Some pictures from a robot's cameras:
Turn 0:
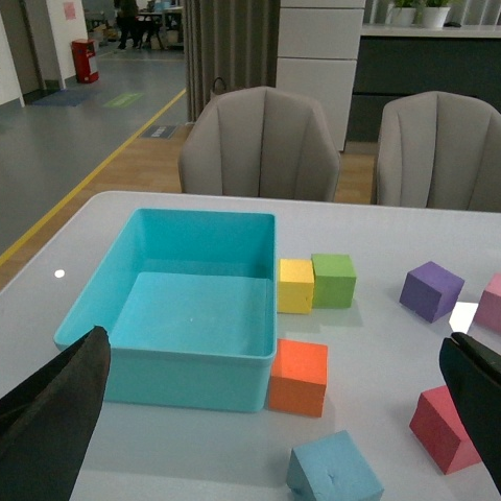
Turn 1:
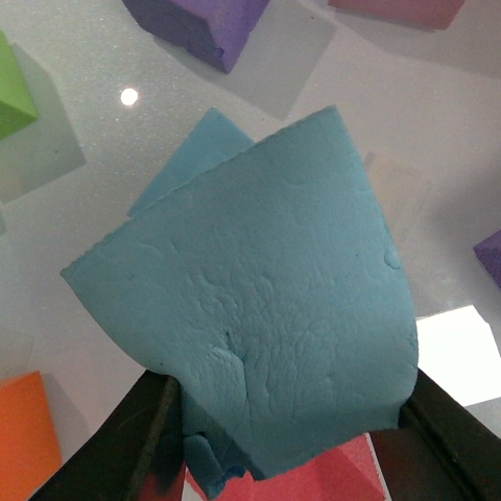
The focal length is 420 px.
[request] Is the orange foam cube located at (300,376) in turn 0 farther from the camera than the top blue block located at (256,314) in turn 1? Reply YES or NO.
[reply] YES
